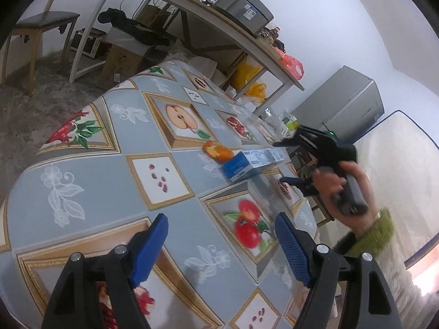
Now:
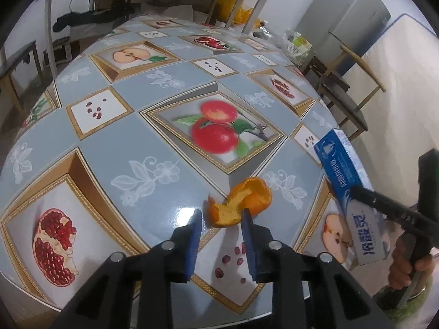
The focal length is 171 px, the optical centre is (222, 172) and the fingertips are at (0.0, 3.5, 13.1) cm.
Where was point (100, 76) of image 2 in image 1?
[158, 134]
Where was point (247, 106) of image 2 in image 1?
[265, 207]
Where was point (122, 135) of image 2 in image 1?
[189, 219]
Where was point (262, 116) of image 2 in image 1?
[273, 217]
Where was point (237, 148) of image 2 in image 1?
[260, 244]
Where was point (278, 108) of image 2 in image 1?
[281, 210]
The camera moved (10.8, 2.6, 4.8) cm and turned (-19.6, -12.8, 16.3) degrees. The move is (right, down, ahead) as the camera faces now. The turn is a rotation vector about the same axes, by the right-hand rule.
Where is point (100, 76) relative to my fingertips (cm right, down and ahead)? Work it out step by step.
Match in image 1: (158, 134)
Lens distortion: too large to triangulate
Depth ≈ 16.6 cm
Right of the camera ≈ -17.1 cm
Down from the camera ≈ -13.4 cm
From the fingertips = (right, down, depth) - fingertips = (-17.1, -13.4, 16.6) - (0.0, 3.5, 13.1) = (-17.1, -16.9, 3.5) cm
Would the fingertips close on that exact spot? no
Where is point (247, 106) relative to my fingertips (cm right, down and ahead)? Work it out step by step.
Match in image 1: (265, 207)
Lens distortion: small
Without the rotation = (265, 207) rotated by (19.6, 12.8, -16.3) degrees = (309, 128)
Shift in x = 309 - 247 = 62 px
Pixels from centre = 309 - 222 = 87 px
Depth = (focal length · move right - pixels from centre · move ahead) / shift = (171 · 10.8 - 87 · 4.8) / 62 = (1846.8 - 417.6) / 62 = 1429.2 / 62 = 23.1 cm
Right of the camera ≈ 3.7 cm
Down from the camera ≈ -9.5 cm
From the fingertips = (right, down, depth) - fingertips = (3.7, -9.5, 23.1) - (0.0, 3.5, 13.1) = (3.7, -13.0, 10.0) cm
Would the fingertips close on that exact spot? no
